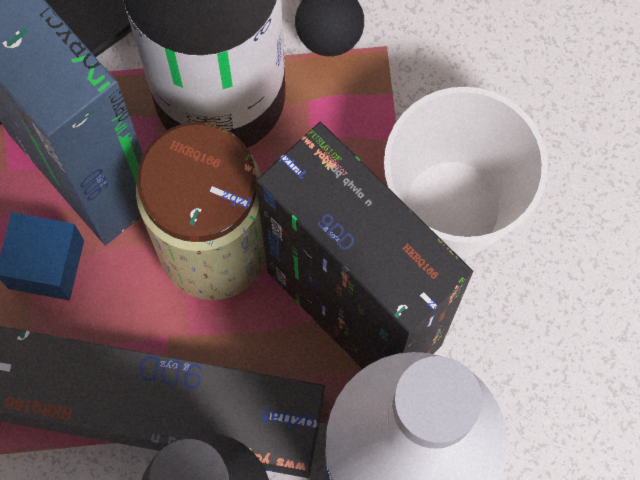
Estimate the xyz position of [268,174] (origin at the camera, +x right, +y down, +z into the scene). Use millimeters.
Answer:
(-23, -29, 671)

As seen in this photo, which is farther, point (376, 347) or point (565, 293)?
point (565, 293)

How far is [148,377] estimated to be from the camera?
786 millimetres

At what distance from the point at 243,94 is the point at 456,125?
4.70 inches

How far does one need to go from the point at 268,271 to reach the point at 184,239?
0.402 feet

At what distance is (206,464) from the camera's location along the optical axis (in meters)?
0.59

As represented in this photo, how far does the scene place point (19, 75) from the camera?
66.8 centimetres

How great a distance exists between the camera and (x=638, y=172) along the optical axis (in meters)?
0.86

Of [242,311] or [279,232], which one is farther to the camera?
[242,311]

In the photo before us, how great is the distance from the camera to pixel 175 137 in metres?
0.72

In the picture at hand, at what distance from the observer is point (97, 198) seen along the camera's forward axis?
2.531 ft

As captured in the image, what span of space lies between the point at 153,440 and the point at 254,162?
156 millimetres

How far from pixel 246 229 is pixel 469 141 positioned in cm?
16.2

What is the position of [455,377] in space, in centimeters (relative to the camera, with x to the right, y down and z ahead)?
(4.7, 4.7, 52.2)

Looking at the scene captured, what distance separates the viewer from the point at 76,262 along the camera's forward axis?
835mm

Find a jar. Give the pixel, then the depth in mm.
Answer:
[202, 209], 711 mm

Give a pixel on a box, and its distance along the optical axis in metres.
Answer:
[68, 116], 0.664 metres

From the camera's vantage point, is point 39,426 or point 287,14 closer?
point 39,426

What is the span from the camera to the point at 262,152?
2.819ft
